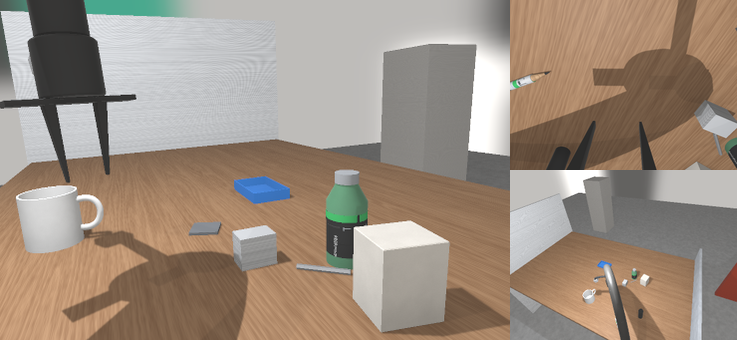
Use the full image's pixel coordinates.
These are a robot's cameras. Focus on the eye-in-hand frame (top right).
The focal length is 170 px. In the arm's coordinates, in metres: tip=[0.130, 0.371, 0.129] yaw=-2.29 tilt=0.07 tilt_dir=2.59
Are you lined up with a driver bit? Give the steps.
Driver bit: pixel (717, 144)
Going straight down, the gripper lands at: (621, 67)
Gap right in the picture: about 0.198 m
Gap up in the picture: about -0.167 m
Picture right, in the arm's axes = (cos(yaw), sin(yaw)) = (cos(-2.29), sin(-2.29)) = (-0.659, -0.752)
Picture up, in the arm's axes = (-sin(yaw), cos(yaw)) = (0.752, -0.659)
Move = gap right * picture right + gap up * picture up = 0.198 * (-0.659, -0.752) + (-0.167) * (0.752, -0.659) = (-0.256, -0.039) m
Target = tip + move = (0.130, 0.371) + (-0.256, -0.039) = (-0.126, 0.332) m
Distance to move = sqrt((-0.256)^2 + (-0.039)^2) = 0.259 m
Lined up (within 0.02 m)? 0.259 >= 0.02, so no
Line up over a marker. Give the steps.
Marker: pixel (526, 80)
Going straight down, the gripper lands at: (621, 67)
Gap right in the picture: about -0.159 m
Gap up in the picture: about -0.019 m
Picture right, in the arm's axes = (cos(yaw), sin(yaw)) = (cos(-2.29), sin(-2.29)) = (-0.659, -0.752)
Picture up, in the arm's axes = (-sin(yaw), cos(yaw)) = (0.752, -0.659)
Move = gap right * picture right + gap up * picture up = -0.159 * (-0.659, -0.752) + (-0.019) * (0.752, -0.659) = (0.090, 0.132) m
Target = tip + move = (0.130, 0.371) + (0.090, 0.132) = (0.220, 0.503) m
Distance to move = sqrt(0.090^2 + 0.132^2) = 0.160 m
Lined up before moving (within 0.02 m)? 0.160 >= 0.02, so no
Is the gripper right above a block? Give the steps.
Block: pixel (715, 119)
Going straight down, the gripper lands at: (621, 67)
Gap right in the picture: about 0.153 m
Gap up in the picture: about -0.072 m
Picture right, in the arm's axes = (cos(yaw), sin(yaw)) = (cos(-2.29), sin(-2.29)) = (-0.659, -0.752)
Picture up, in the arm's axes = (-sin(yaw), cos(yaw)) = (0.752, -0.659)
Move = gap right * picture right + gap up * picture up = 0.153 * (-0.659, -0.752) + (-0.072) * (0.752, -0.659) = (-0.155, -0.068) m
Target = tip + move = (0.130, 0.371) + (-0.155, -0.068) = (-0.025, 0.303) m
Distance to move = sqrt((-0.155)^2 + (-0.068)^2) = 0.169 m
Lined up (within 0.02 m)? 0.169 >= 0.02, so no
